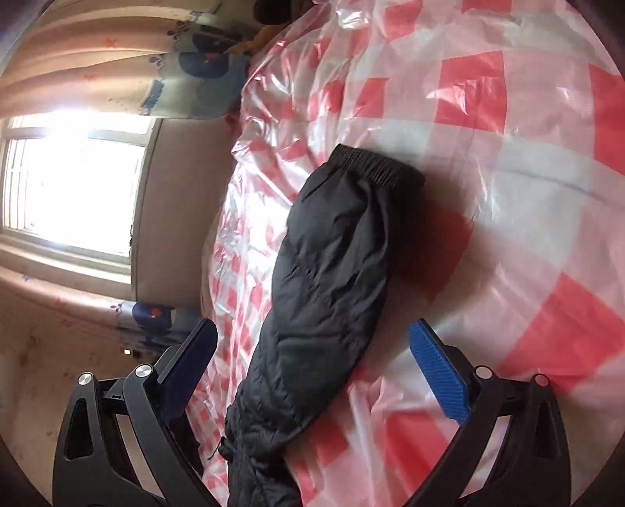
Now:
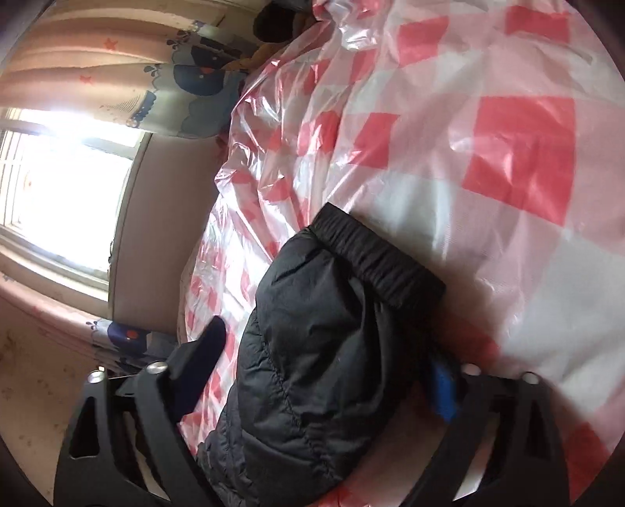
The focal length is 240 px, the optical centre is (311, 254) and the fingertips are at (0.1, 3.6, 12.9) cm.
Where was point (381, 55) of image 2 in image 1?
[373, 33]
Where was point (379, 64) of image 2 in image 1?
[372, 40]
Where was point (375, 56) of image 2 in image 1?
[368, 34]
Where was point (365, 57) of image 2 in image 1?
[359, 35]
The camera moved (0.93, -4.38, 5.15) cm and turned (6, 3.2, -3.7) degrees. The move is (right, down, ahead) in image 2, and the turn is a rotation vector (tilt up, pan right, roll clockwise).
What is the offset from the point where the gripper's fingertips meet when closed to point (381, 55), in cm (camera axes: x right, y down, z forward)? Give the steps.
Same point in image 1: (373, 33)
Lens distortion: too large to triangulate
Depth ≈ 17.1 cm
Right of the camera ≈ 7.1 cm
Down from the camera ≈ -20.1 cm
From the fingertips = (right, down, depth) - fingertips = (7.1, -20.1, 17.1) - (0.1, 3.6, 12.9) = (7.0, -23.7, 4.2) cm
Between the fingers? no
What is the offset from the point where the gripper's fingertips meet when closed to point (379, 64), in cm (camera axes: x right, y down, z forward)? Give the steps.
Same point in image 1: (372, 40)
Lens distortion: too large to triangulate
Depth ≈ 17.5 cm
Right of the camera ≈ 6.8 cm
Down from the camera ≈ -18.9 cm
From the fingertips = (right, down, depth) - fingertips = (6.8, -18.9, 17.5) - (0.1, 3.6, 12.9) = (6.7, -22.5, 4.6) cm
Between the fingers? no
